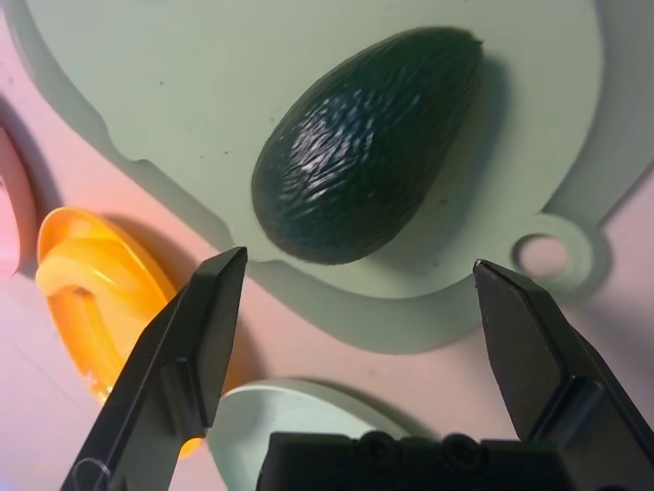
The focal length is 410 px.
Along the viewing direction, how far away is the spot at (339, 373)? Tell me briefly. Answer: Estimated at 22.7 cm.
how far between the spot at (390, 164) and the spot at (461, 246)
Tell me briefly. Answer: Just about 6.2 cm.
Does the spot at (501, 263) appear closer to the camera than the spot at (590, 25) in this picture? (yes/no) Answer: No.
